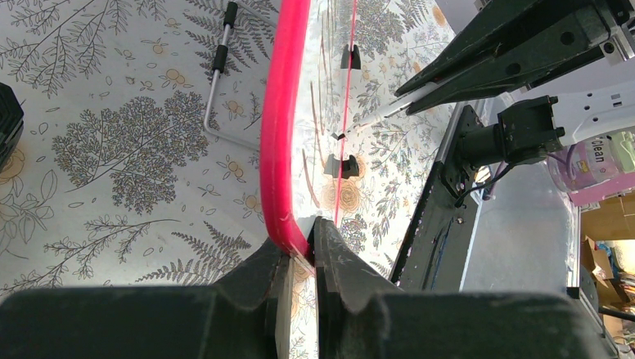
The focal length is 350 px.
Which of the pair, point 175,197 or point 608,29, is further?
point 175,197

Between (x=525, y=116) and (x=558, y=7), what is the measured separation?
35.5 centimetres

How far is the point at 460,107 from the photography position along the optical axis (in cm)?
63.9

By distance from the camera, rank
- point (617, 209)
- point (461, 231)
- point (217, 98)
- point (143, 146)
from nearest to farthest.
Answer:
point (143, 146) → point (217, 98) → point (461, 231) → point (617, 209)

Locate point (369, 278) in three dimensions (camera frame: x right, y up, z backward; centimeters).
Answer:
(1.2, -2.3, -8.3)

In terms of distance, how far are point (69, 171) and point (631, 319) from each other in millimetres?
2006

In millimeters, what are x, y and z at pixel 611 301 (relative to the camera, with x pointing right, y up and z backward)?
(2356, -978, -2808)

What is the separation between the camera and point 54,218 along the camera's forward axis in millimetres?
230

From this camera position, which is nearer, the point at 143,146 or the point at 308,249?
the point at 308,249

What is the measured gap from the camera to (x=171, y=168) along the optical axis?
11.33 inches

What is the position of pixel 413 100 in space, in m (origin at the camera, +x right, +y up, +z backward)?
(0.071, 0.058, -0.261)

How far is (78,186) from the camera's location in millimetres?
243

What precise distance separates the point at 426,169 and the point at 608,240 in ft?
10.36

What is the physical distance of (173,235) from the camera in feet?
0.91

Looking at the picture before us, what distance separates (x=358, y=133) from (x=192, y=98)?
0.21 meters

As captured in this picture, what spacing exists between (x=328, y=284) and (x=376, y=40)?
0.51m

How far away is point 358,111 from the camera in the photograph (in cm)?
45.9

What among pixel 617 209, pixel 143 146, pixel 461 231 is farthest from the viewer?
pixel 617 209

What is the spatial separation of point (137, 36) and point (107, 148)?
102mm

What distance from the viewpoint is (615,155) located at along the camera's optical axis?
0.80m

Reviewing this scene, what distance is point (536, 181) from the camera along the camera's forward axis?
816 millimetres

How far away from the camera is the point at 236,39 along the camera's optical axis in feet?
1.17

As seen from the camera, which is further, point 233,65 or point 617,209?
point 617,209
